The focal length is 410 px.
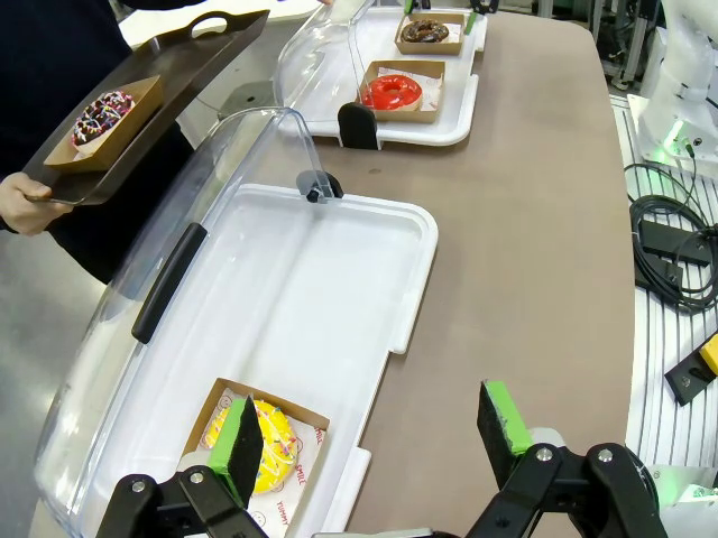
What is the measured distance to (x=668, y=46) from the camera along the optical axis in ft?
1.740

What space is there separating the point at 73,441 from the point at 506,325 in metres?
0.540

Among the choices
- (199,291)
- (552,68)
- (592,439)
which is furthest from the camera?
(552,68)

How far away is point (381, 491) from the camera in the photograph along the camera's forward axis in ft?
1.129

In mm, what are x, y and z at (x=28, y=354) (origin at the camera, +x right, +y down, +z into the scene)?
(-1763, 429, 1631)

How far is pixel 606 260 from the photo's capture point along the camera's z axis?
423 mm

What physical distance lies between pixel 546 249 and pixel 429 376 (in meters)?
0.206

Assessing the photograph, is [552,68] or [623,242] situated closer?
[623,242]

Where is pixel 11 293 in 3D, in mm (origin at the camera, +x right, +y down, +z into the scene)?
(-2189, 116, 1894)

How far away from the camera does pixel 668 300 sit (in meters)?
0.518

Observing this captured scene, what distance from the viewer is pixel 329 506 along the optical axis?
1.080ft

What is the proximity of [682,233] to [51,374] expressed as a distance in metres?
2.373

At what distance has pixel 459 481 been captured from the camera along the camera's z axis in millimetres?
338

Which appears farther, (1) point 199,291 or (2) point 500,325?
(1) point 199,291

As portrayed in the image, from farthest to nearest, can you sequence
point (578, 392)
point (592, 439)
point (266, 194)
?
point (266, 194) > point (578, 392) > point (592, 439)

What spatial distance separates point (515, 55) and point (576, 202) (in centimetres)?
37.4

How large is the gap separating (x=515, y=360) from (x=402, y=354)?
0.386 feet

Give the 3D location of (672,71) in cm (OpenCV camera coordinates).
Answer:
(60.8, -39.3, 53.8)

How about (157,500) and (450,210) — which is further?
(450,210)

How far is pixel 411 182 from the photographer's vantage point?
0.527 m

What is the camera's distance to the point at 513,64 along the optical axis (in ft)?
2.109

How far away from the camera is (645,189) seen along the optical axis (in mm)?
629

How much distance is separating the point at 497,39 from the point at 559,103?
23.5cm
